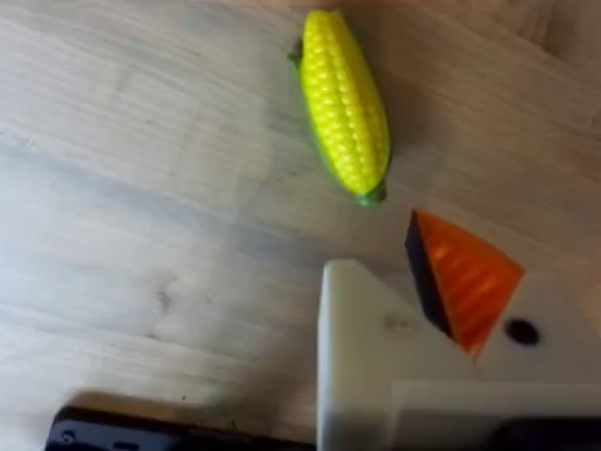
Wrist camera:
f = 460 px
depth offset the point at (222, 249) relative to the vegetable at (344, 103): 45 mm.
depth gap the point at (513, 191) vs the bench at (92, 188): 42 mm.
depth to the point at (238, 355): 279 mm.
